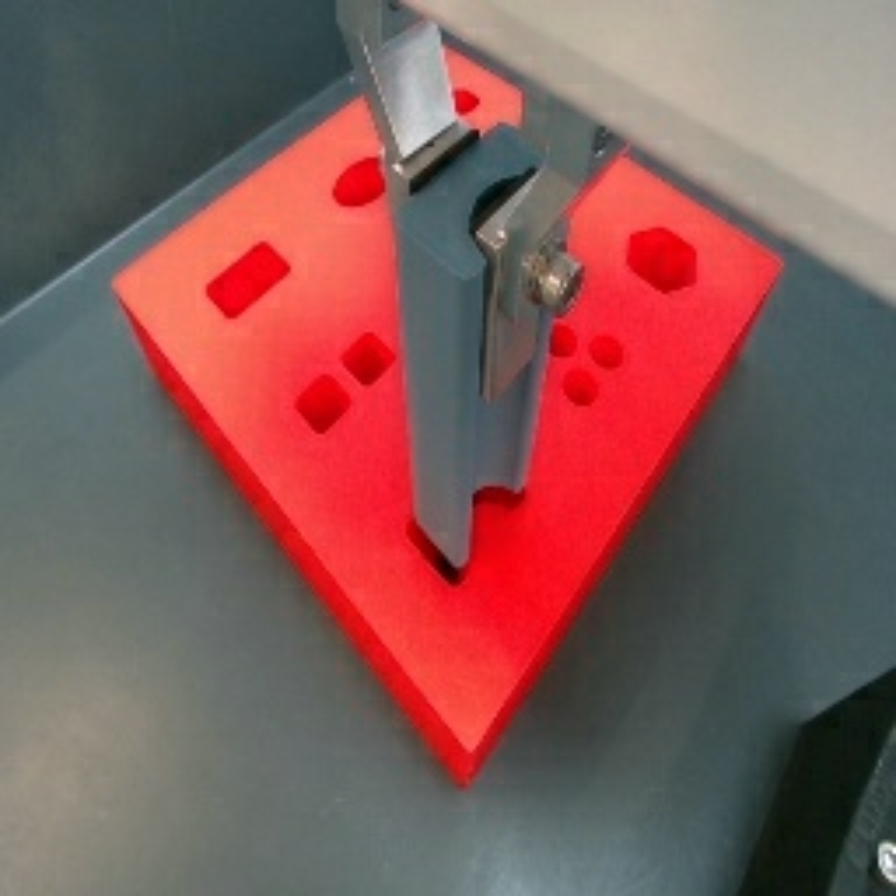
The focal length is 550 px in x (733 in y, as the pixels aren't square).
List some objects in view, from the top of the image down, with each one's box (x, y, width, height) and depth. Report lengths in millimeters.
- red block with holes: [116, 105, 664, 679]; 241 mm
- black plastic part: [738, 668, 158, 228]; 161 mm

